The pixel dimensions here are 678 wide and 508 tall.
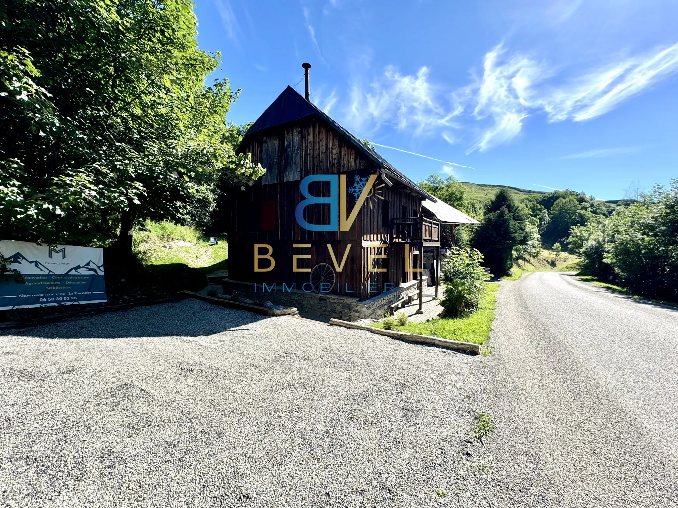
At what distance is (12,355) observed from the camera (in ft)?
15.0

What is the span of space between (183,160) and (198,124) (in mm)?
3416

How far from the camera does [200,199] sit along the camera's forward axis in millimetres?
15320

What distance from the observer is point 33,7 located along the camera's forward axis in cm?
591

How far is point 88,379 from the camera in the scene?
13.1 feet

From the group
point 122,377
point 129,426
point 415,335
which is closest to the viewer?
point 129,426

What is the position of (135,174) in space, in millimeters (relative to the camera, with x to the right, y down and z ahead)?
(-6093, -2371, 7473)

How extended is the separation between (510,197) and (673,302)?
18.8 metres

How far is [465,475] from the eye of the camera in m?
2.59

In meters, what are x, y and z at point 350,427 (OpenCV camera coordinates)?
(0.14, 2.23, 3.20)

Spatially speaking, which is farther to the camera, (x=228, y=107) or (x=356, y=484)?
(x=228, y=107)

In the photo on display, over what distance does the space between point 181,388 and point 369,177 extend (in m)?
8.80

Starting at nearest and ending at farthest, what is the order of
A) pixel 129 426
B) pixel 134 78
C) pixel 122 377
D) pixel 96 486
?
pixel 96 486 → pixel 129 426 → pixel 122 377 → pixel 134 78

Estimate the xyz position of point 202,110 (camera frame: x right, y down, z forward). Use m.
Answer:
(-5.88, -6.18, 10.78)

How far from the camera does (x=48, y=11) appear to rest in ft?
20.4

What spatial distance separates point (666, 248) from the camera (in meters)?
16.1

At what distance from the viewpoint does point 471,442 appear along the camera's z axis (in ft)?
9.91

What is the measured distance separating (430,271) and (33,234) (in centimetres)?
1973

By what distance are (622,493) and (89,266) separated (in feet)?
38.8

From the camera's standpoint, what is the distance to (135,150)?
8.17 metres

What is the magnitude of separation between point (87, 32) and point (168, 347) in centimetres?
841

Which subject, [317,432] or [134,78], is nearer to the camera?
[317,432]

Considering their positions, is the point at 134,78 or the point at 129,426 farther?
the point at 134,78
